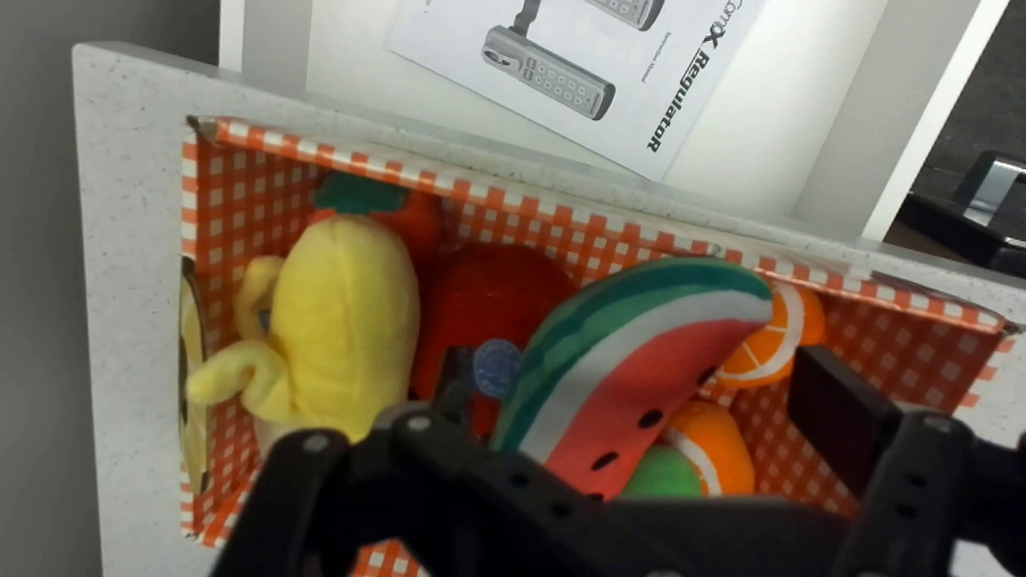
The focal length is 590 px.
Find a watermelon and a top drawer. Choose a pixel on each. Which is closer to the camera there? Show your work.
Watermelon: pixel (630, 376), depth: about 16.4 cm
Top drawer: pixel (785, 119), depth: about 41.1 cm
Depths: 16.4 < 41.1
Closer to the camera: watermelon
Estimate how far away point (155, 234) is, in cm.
30.2
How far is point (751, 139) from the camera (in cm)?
41.8
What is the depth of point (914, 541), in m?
0.078
